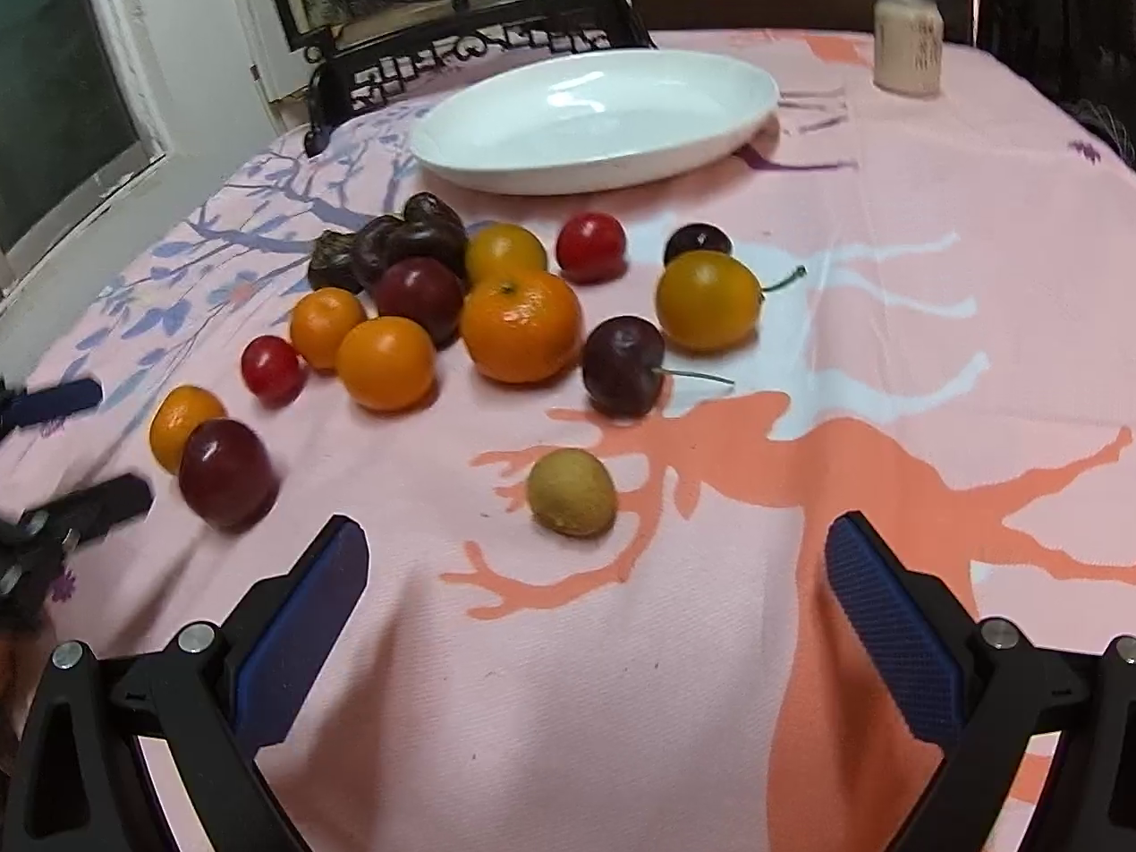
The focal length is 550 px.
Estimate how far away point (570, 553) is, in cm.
14.9
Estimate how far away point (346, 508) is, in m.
0.169
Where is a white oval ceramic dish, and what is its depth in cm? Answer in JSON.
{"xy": [610, 119], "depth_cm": 38.5}
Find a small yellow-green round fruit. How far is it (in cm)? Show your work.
Pixel: (571, 487)
Opposite edges: (527, 493), (615, 493)
Size in the image = 615 - 527 = 88 px
Actual size ≈ 2.5 cm
Depth = focal length * actual size / size in the image = 550 * 2.5 / 88 = 15.6 cm
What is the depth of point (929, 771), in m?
0.083
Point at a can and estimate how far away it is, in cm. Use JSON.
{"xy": [909, 22], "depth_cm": 34.4}
